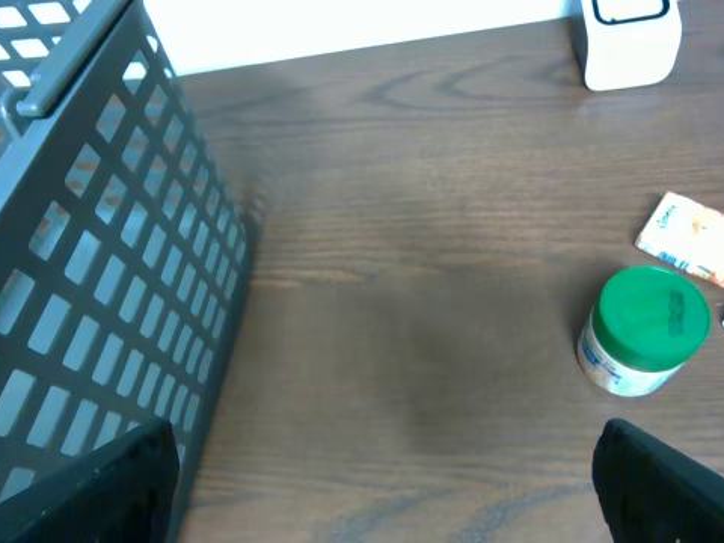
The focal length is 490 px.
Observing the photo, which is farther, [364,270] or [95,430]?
[364,270]

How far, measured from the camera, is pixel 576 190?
1.492ft

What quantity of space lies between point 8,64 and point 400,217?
13.31 inches

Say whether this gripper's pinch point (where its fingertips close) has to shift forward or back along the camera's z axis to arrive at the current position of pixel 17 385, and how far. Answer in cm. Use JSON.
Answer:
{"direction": "forward", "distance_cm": 11.7}

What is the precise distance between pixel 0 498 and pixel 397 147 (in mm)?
437

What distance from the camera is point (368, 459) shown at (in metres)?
0.373

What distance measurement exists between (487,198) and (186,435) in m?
0.333

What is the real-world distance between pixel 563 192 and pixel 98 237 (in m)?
0.387

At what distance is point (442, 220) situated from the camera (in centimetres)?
46.9

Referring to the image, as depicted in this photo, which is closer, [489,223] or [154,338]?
[154,338]

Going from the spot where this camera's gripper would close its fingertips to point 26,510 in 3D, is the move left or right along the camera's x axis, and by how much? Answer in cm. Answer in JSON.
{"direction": "left", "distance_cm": 4.6}

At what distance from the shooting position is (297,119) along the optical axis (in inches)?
22.90

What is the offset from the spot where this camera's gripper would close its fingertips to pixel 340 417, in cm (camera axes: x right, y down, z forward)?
(-2.0, 8.3, 29.9)

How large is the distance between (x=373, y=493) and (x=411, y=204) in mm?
266

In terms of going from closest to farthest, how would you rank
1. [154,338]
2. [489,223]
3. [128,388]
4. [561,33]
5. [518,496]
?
1. [128,388]
2. [154,338]
3. [518,496]
4. [489,223]
5. [561,33]

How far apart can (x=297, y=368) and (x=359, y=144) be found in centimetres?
25.9

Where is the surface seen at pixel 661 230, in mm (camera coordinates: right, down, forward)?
(247, -34, 392)

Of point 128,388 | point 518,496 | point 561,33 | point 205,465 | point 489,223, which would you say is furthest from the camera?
point 561,33

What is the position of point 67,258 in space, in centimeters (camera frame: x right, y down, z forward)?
(-13.8, -0.6, 23.5)

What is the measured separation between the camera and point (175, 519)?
368 millimetres

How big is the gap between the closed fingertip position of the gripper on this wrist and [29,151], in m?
0.190

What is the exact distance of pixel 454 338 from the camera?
1.337 ft

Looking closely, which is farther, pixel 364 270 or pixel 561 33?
pixel 561 33

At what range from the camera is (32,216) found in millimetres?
208

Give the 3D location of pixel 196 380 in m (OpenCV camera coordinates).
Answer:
(-0.123, 0.082, 0.370)

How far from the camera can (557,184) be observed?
0.463 m

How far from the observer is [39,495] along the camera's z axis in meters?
0.066
